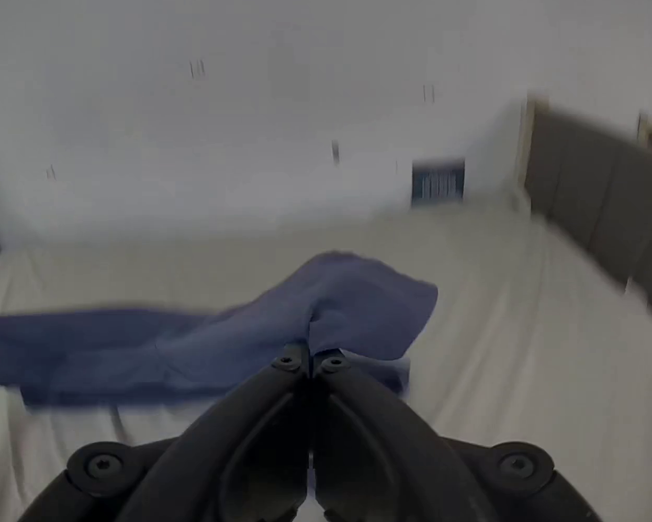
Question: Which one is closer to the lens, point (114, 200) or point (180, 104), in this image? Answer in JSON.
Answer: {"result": "point (180, 104)"}

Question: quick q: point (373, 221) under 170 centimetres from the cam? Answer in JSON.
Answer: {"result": true}

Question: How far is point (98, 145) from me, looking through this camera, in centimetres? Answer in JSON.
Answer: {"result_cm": 67.7}

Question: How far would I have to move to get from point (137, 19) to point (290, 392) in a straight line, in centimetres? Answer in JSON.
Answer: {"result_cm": 90.8}

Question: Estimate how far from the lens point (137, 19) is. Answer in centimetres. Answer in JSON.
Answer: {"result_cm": 48.8}

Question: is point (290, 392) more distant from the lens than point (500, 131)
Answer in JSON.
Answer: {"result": false}

